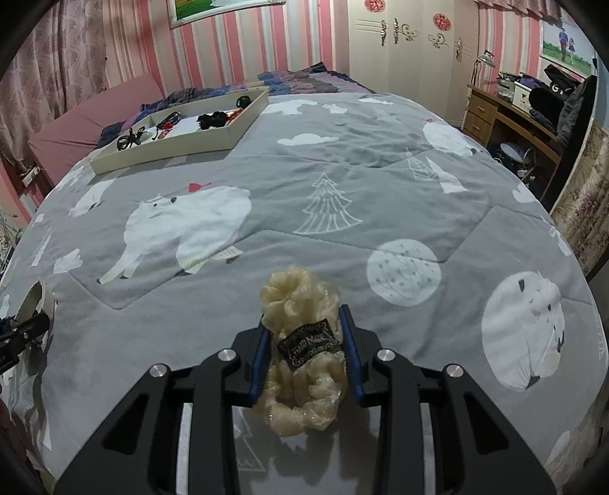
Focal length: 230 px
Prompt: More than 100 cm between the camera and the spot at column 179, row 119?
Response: no

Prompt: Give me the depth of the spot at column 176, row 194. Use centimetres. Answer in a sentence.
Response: Along the camera's viewing axis, the spot at column 176, row 194 is 23.1 cm out.

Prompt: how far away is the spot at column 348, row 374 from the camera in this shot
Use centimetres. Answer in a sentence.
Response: The spot at column 348, row 374 appears at a camera distance of 7.8 cm.

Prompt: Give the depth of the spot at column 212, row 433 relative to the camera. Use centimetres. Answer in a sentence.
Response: From the lens, the spot at column 212, row 433 is about 4.1 cm away.

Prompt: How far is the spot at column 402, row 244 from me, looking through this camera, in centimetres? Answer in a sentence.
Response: Looking through the camera, the spot at column 402, row 244 is about 17.0 cm away.

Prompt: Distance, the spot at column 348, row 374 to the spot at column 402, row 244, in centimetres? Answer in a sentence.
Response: Between the spot at column 348, row 374 and the spot at column 402, row 244, the distance is 12.1 cm.

